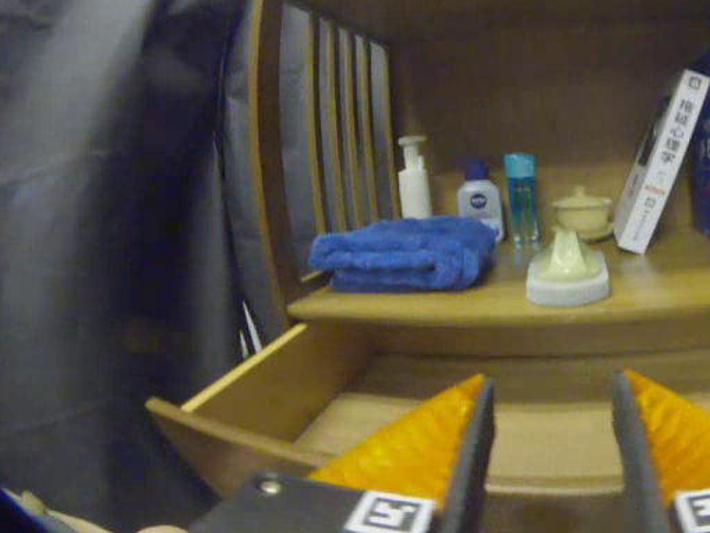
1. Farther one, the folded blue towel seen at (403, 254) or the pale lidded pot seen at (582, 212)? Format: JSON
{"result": "pale lidded pot"}
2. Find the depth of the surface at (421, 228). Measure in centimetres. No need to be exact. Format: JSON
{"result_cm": 50}
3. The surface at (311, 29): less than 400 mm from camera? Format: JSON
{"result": false}
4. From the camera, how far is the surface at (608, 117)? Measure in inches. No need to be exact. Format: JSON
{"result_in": 22}
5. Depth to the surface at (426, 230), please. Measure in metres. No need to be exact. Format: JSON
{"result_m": 0.47}
